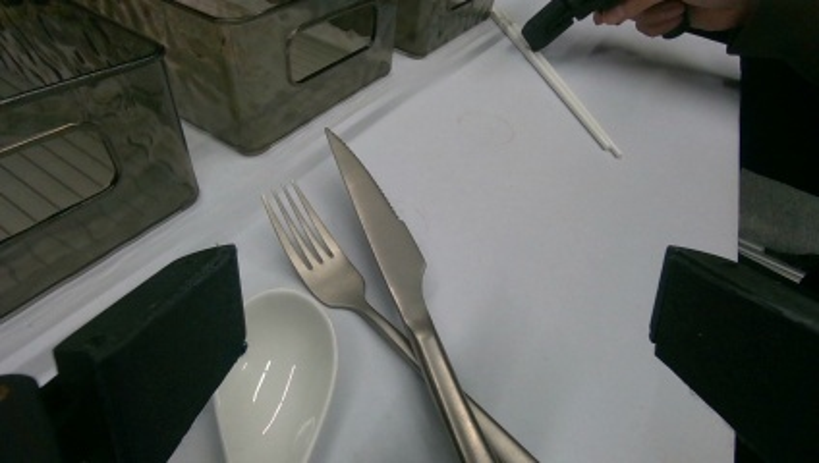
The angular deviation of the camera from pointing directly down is 43°.
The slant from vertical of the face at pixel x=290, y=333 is 33°.
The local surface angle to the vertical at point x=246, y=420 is 89°.
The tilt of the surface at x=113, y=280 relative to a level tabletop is 0°.
